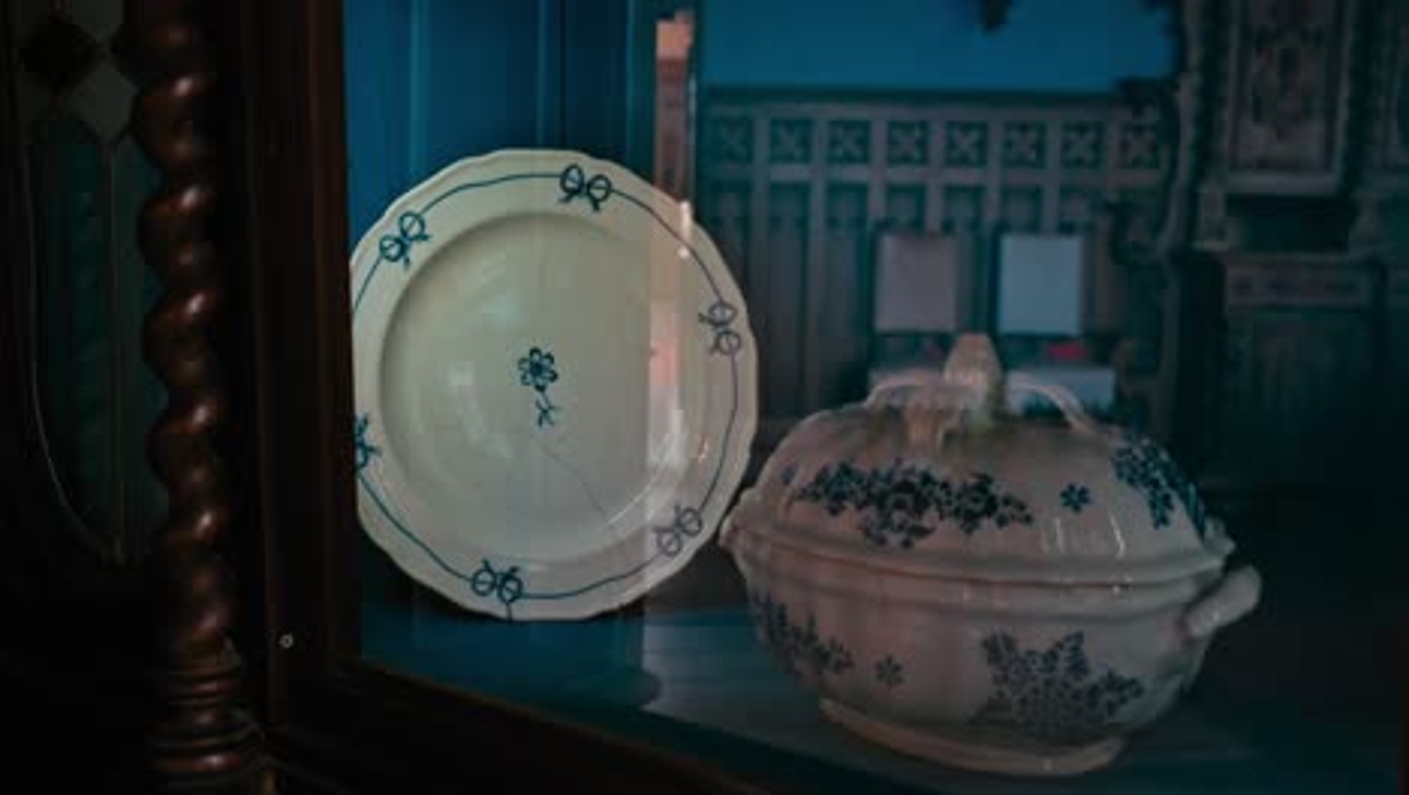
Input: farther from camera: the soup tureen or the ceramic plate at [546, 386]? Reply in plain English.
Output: I think the ceramic plate.
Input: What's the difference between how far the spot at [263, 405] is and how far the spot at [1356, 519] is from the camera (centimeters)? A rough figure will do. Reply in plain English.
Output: Approximately 17 cm.
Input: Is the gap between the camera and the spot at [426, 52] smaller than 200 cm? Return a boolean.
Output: true
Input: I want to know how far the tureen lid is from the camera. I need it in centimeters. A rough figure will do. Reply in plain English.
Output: The depth is 106 cm.
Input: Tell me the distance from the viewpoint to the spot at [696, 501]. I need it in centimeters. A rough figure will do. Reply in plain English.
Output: Somewhere near 125 cm.
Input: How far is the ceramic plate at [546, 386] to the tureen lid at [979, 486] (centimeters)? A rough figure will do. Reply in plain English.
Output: Looks like 37 cm.
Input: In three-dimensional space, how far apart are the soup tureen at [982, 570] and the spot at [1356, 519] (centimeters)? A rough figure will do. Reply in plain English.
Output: Best guess: 19 cm.
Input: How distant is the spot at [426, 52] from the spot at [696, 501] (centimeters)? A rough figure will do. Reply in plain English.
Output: Straight line: 34 cm.
